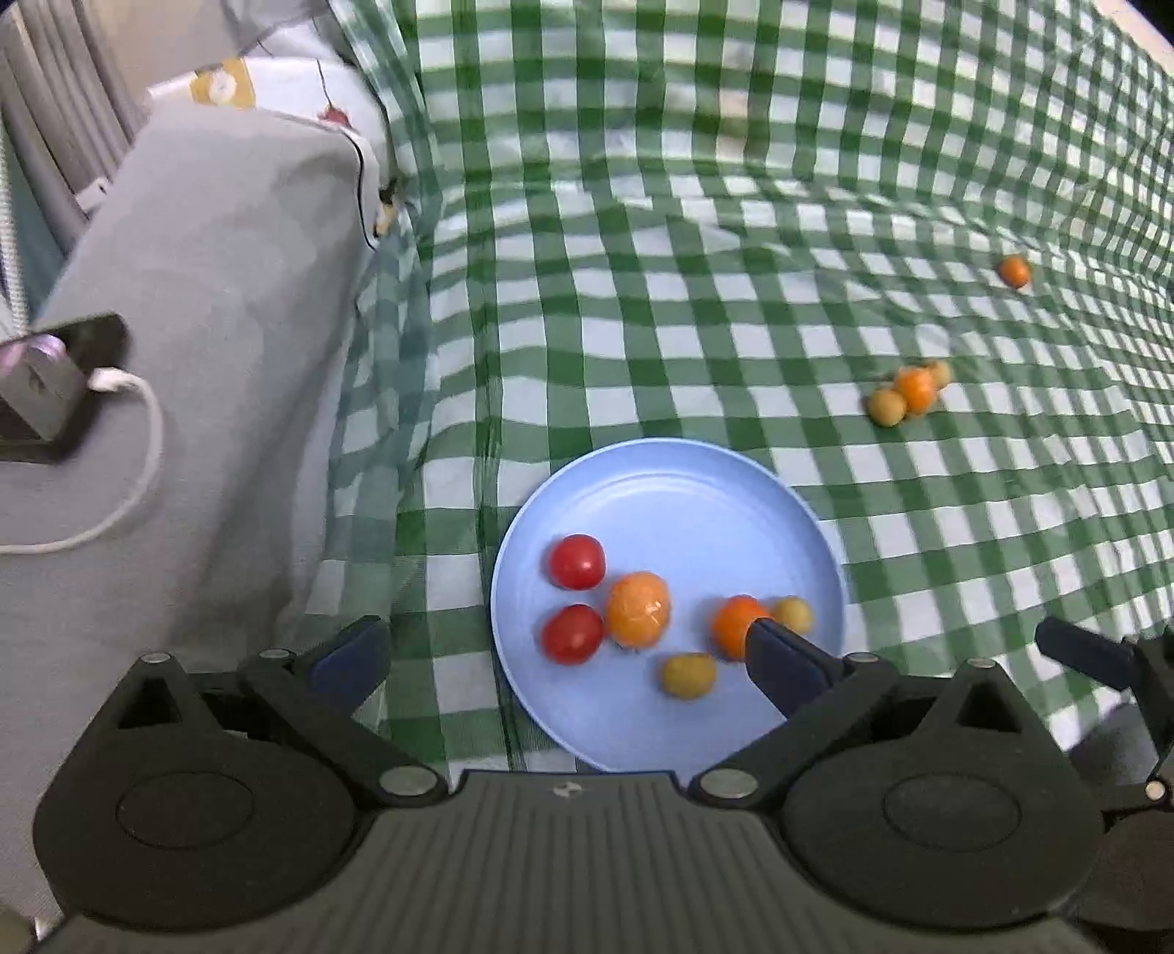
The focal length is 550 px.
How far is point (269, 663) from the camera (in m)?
0.09
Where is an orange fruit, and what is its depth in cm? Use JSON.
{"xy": [637, 601], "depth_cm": 27.0}
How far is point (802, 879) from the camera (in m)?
0.04
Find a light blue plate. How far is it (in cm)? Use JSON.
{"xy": [690, 511], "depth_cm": 32.0}
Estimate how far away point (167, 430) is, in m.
0.20
